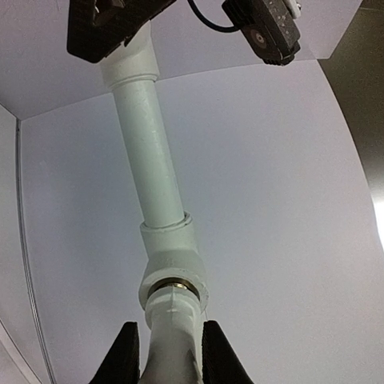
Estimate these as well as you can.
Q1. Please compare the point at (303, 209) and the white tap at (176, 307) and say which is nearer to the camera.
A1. the white tap at (176, 307)

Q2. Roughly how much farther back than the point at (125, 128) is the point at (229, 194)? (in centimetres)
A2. My estimate is 49.6 cm.

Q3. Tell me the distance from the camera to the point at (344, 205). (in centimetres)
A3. Estimated at 64.8 cm.

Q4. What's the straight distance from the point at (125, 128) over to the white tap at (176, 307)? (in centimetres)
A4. The distance is about 9.9 cm.

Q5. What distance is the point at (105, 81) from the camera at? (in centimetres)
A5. About 14.5 cm from the camera.

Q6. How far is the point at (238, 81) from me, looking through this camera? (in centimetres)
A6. The depth is 71.7 cm.

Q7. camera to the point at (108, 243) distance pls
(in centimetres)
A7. 61.5 cm or so.

